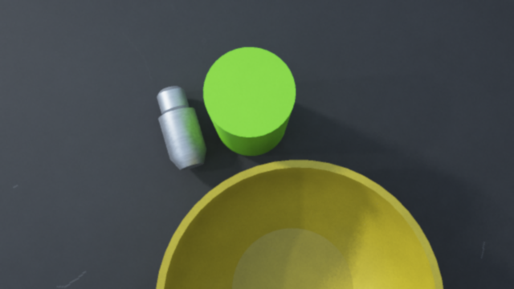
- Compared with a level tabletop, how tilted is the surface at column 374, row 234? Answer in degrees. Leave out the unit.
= 51
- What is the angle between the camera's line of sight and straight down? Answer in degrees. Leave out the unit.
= 8
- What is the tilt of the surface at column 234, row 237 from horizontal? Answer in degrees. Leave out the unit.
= 40
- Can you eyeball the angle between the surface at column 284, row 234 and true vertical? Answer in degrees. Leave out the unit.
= 90
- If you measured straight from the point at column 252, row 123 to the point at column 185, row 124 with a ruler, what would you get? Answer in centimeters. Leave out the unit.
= 6
